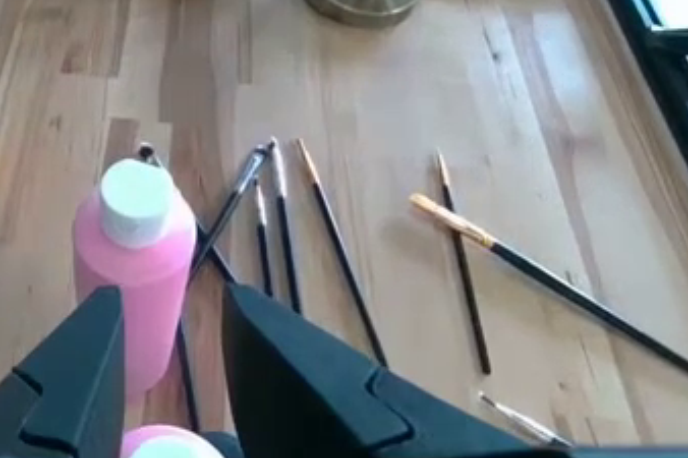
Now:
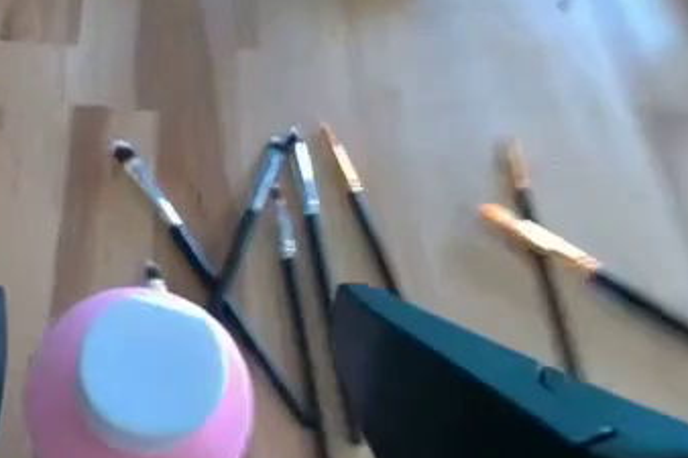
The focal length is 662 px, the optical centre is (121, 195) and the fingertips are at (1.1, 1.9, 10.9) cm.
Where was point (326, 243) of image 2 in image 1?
[291, 216]
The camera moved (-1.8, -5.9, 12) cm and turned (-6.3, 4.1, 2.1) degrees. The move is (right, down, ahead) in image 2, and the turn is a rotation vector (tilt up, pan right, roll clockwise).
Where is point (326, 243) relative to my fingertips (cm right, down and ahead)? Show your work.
Same point in image 1: (291, 216)
Lens distortion: small
With the camera's turn undone = (291, 216) rotated by (6.3, -4.1, -2.1) degrees = (241, 138)
Disparity in y = 138 - 243 = -105 px
Pixels from centre = 138 - 195 = -57 px
Depth = (focal length * move down - pixels from centre * move ahead) / disparity = (662 * (-5.9) - (-57) * 12) / (-105) = (-3905.8 - (-684)) / (-105) = -3221.8 / (-105) = 30.7 cm
Right of the camera = (x - centre x) * depth / focal length = (326 - 121) * 30.7 / 662 = 9.5 cm
Down from the camera = (y - centre y) * depth / focal length = (243 - 195) * 30.7 / 662 = 2.2 cm
From the fingertips = (right, down, depth) - fingertips = (9.5, 2.2, 30.7) - (1.1, 1.9, 10.9) = (8.4, 0.3, 19.8) cm
If I closed now, would that point be between the fingertips? no
